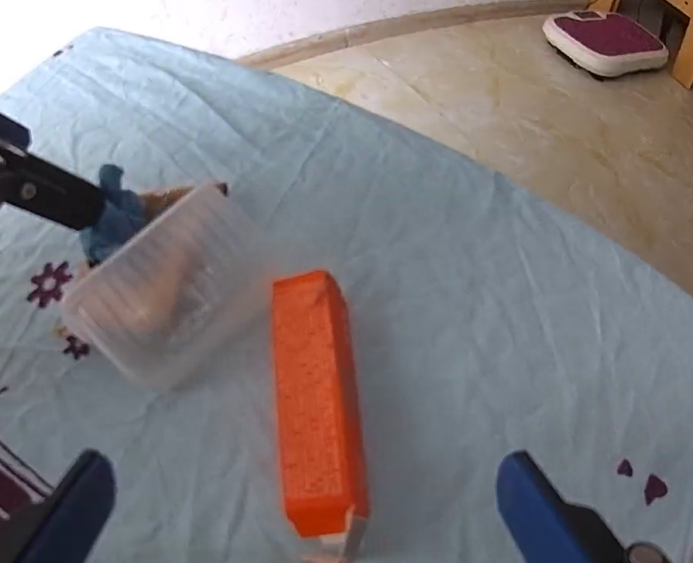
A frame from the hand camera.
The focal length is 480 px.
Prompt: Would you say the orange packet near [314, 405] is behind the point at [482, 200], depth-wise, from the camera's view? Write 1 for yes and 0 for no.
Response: 0

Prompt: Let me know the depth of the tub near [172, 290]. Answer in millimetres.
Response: 164mm

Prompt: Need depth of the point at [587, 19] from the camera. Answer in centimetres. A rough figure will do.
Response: 165cm

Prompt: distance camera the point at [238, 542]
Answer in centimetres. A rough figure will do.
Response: 15cm

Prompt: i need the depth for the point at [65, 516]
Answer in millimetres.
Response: 74mm

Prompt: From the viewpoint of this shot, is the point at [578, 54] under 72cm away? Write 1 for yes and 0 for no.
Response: 0

